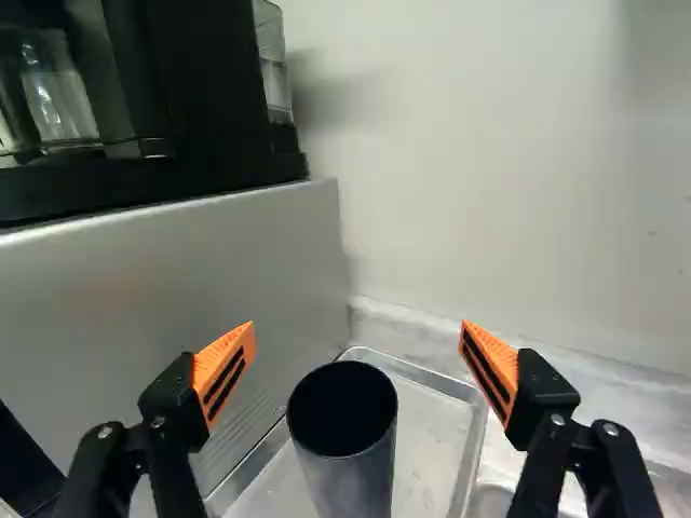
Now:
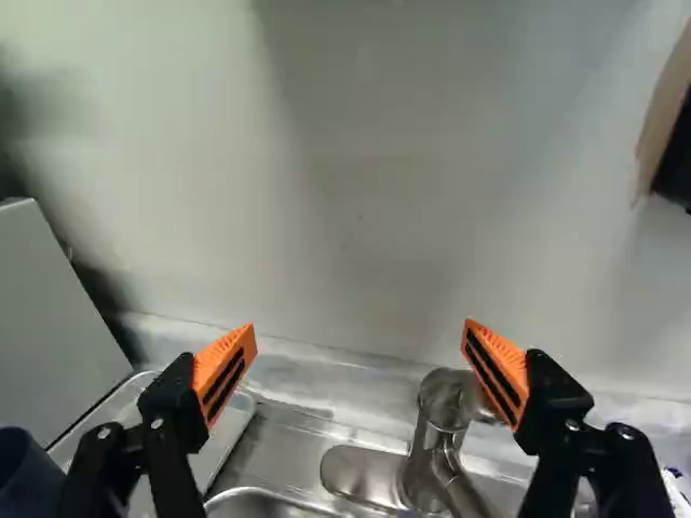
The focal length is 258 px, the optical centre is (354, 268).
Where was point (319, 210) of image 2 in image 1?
[632, 192]
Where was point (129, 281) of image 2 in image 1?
[354, 263]
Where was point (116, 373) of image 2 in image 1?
[338, 344]
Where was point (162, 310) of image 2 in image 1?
[375, 293]
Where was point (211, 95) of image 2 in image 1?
[536, 80]
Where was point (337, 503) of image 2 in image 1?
out of view
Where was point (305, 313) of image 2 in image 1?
[559, 308]
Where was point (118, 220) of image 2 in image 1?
[370, 206]
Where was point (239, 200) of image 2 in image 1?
[525, 182]
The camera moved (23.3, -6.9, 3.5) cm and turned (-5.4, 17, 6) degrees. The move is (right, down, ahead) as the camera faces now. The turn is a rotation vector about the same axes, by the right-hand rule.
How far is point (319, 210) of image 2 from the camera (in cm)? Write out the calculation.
Match in image 1: (632, 192)
Lens distortion: too large to triangulate
Depth ≈ 28.8 cm
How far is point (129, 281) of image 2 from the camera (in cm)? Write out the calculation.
Match in image 1: (354, 263)
Lens distortion: small
With the camera's turn undone = (354, 263) rotated by (5.4, -17, -6) degrees = (273, 242)
Shift in x = 273 - 129 = 144 px
Pixels from centre = 273 - 354 = -81 px
Depth = (focal length * move right - pixels from centre * move ahead) / shift = (258 * 23.3 - (-81) * 3.5) / 144 = (6011.4 - (-283.5)) / 144 = 6294.9 / 144 = 43.7 cm
